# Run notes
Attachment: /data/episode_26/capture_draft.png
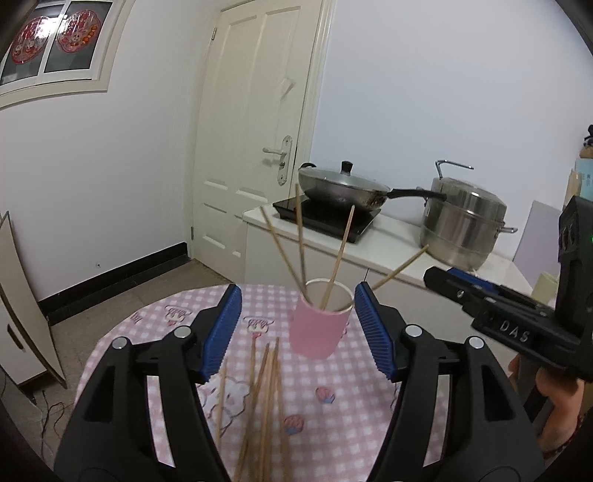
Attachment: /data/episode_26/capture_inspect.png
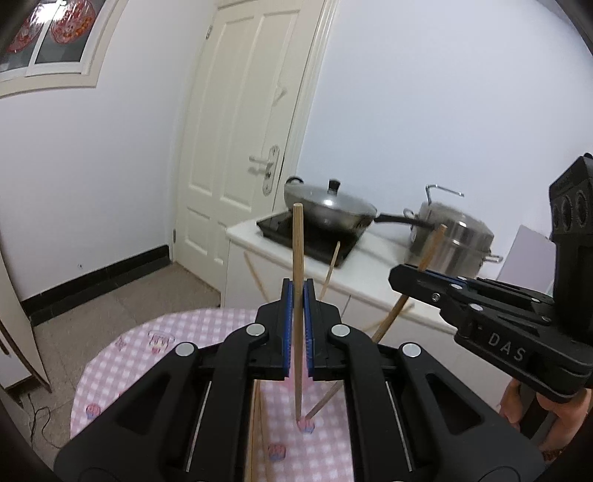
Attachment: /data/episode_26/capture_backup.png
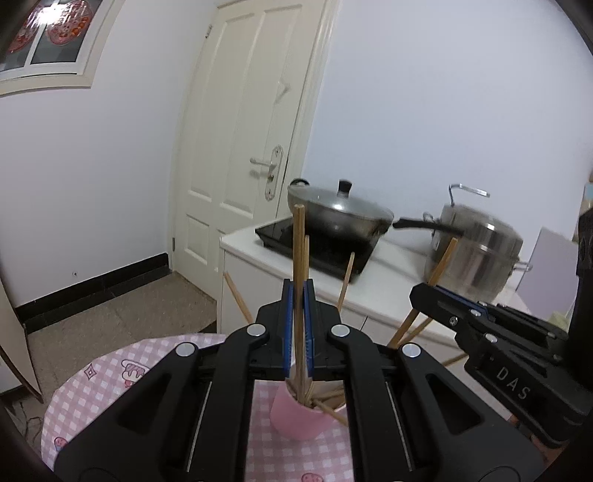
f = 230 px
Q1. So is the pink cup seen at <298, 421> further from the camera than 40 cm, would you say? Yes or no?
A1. no

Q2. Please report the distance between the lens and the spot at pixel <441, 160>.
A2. Looking through the camera, the spot at pixel <441, 160> is about 69.5 cm away.

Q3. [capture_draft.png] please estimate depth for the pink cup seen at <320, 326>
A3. The depth of the pink cup seen at <320, 326> is 28.9 cm.

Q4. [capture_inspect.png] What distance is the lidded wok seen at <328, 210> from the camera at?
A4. From where the picture was taken, the lidded wok seen at <328, 210> is about 62.2 cm away.

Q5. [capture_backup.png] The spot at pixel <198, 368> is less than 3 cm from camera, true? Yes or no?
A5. no

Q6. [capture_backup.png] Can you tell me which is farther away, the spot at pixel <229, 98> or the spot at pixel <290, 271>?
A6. Of the spot at pixel <229, 98> and the spot at pixel <290, 271>, the more remote from the camera is the spot at pixel <229, 98>.

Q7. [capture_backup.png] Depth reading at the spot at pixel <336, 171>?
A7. Looking through the camera, the spot at pixel <336, 171> is about 89.2 cm away.

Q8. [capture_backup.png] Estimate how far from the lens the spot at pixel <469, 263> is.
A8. The range from the camera to the spot at pixel <469, 263> is 43.5 cm.

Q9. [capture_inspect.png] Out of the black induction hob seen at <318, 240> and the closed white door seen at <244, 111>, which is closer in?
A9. Weighing the black induction hob seen at <318, 240> against the closed white door seen at <244, 111> for camera distance, the nearer is the black induction hob.

